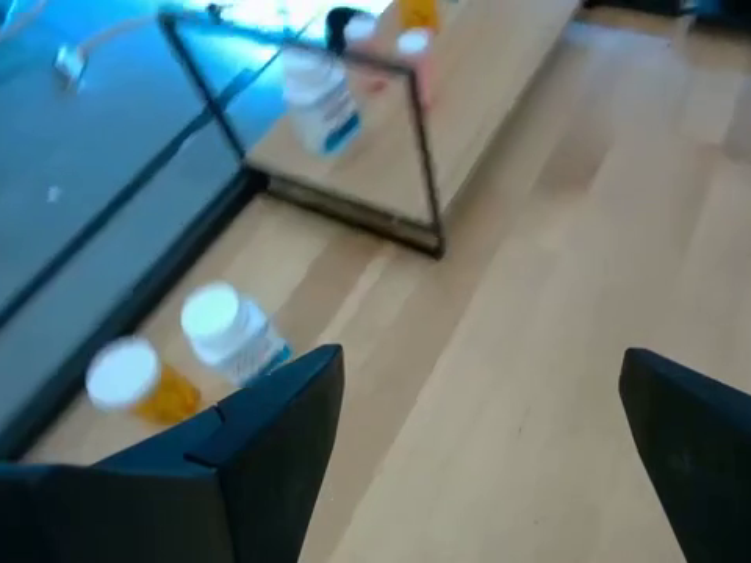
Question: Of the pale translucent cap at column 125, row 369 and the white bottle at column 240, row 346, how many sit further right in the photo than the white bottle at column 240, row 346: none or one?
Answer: none

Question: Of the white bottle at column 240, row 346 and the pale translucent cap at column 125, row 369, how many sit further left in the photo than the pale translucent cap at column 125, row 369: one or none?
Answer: none

